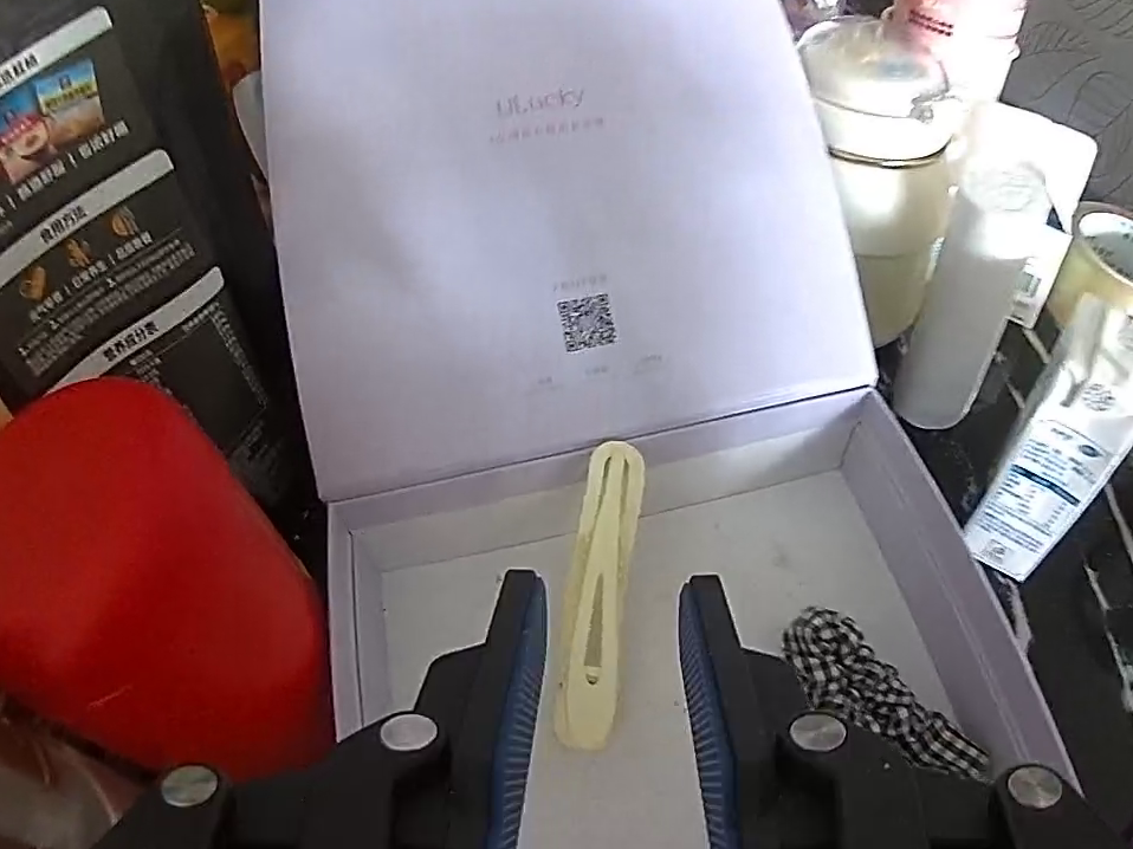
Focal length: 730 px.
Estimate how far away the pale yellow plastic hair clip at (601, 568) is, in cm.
26.8
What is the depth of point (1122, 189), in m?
0.473
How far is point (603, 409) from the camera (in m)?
0.267
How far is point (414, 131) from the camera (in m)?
0.259
